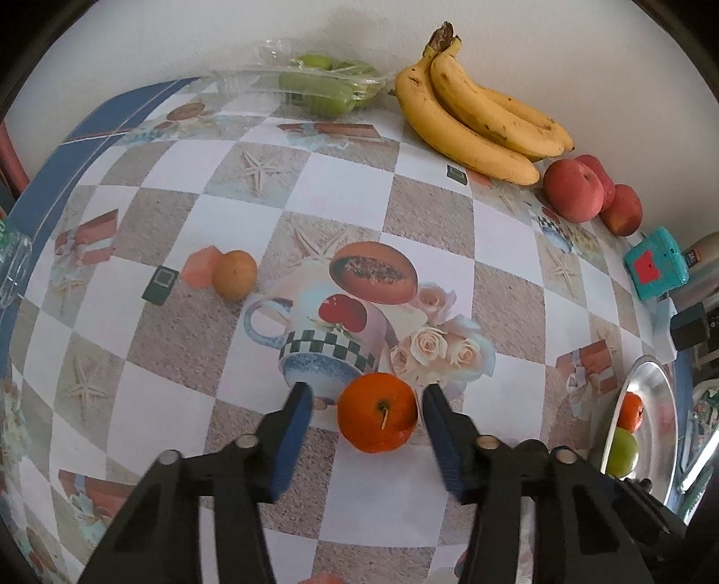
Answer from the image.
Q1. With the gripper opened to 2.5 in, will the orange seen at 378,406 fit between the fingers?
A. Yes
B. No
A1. A

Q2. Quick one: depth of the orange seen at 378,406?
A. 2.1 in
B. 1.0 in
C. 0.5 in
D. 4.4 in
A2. D

